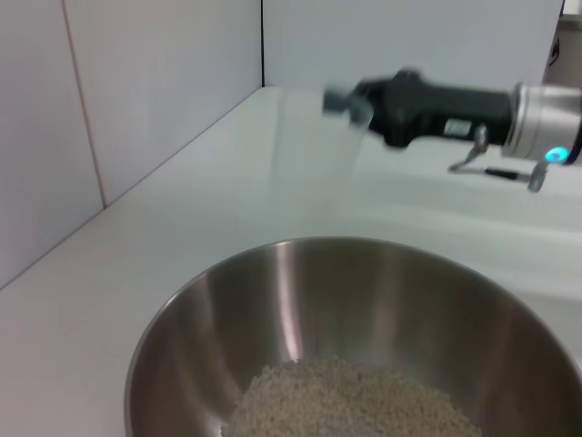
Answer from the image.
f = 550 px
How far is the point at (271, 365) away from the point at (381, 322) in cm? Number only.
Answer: 8.1
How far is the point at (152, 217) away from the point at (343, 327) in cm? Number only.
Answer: 25.3
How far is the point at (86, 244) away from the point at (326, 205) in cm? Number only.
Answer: 23.6
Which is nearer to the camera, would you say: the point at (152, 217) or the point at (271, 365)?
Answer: point at (271, 365)
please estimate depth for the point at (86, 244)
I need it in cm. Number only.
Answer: 51.4
